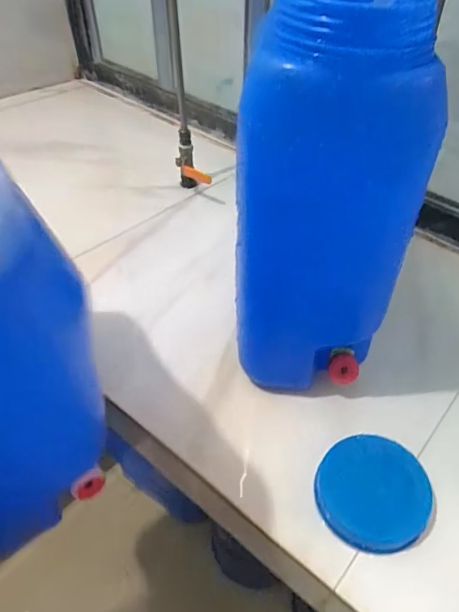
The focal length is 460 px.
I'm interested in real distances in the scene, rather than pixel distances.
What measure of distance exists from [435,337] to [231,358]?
0.453 m

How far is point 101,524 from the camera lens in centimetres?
141.0

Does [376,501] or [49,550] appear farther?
[49,550]

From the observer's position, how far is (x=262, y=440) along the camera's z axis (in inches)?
22.29

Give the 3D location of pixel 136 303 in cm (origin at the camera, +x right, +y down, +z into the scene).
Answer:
(-13.6, -0.2, 70.6)

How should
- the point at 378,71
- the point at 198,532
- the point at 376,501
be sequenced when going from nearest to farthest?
1. the point at 378,71
2. the point at 376,501
3. the point at 198,532

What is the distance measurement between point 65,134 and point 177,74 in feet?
1.265

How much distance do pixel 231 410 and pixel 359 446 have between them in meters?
0.169

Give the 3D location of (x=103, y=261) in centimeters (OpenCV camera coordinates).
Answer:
(-20.8, -7.3, 80.0)

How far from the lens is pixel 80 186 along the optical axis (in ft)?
3.295

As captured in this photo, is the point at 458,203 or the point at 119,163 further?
the point at 119,163

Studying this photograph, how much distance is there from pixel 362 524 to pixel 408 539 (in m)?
0.046

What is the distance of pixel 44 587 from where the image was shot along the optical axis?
136.1 centimetres

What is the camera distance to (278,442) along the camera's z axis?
55.7cm

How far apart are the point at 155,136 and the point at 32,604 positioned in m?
1.330

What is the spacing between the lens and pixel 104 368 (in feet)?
2.125

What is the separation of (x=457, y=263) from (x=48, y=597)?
1420 millimetres

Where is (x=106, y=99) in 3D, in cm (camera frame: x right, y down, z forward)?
(-31.9, -54.5, 127.9)

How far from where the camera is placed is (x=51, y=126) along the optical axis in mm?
1197

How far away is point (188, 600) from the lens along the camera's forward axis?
1.326m

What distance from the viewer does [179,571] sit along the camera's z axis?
4.456 ft

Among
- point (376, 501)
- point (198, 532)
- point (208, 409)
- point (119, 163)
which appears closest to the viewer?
point (376, 501)

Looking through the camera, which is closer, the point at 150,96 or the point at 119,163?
the point at 119,163
